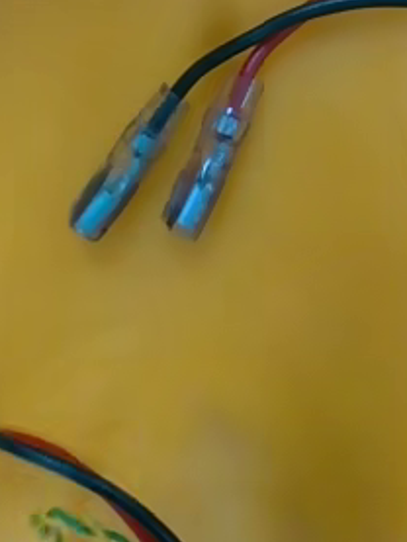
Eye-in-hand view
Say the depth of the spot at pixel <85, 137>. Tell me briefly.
10.9 centimeters from the camera.
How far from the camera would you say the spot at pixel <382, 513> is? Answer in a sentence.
It's 10.8 centimeters away.
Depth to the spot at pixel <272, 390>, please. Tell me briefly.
Somewhere near 10.9 centimeters.
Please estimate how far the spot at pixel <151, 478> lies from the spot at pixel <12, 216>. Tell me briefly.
Around 4.4 centimeters, point to point.
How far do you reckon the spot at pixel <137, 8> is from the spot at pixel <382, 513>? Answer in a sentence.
It comes to 7.7 centimeters.
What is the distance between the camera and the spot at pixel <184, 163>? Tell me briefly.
Approximately 10.5 centimeters.
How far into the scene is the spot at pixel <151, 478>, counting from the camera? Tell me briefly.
Somewhere near 11.5 centimeters.
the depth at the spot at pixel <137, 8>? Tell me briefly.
Approximately 10.5 centimeters.
